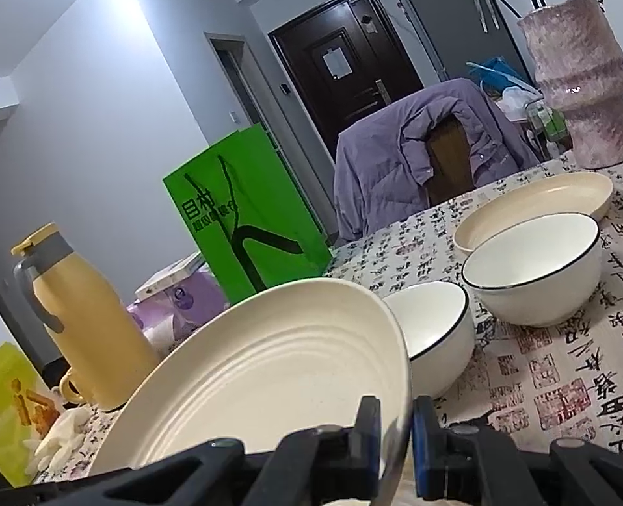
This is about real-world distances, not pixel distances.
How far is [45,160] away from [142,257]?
46.39 inches

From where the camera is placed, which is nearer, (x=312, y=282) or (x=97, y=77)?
(x=312, y=282)

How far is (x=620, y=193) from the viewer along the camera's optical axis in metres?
0.484

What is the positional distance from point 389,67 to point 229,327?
16.341 ft

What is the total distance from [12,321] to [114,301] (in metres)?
4.262

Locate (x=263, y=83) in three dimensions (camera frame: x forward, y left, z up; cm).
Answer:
(443.4, 50.1, 161.8)

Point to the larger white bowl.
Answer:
[534,267]

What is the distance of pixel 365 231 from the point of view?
4.668 ft

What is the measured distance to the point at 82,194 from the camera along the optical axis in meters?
3.401

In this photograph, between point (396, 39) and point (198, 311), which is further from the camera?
point (396, 39)

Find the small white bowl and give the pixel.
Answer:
[437, 332]

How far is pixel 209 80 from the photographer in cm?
342.0

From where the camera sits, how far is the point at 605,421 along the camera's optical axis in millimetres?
223

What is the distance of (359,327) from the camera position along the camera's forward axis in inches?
7.78

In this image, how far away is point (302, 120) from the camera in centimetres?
498.2

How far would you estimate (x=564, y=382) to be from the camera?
278mm

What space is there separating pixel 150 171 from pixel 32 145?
1221mm

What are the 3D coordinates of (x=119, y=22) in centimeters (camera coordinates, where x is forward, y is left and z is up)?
(288.7, 137.6, 158.9)

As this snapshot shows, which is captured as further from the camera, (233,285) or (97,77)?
(97,77)
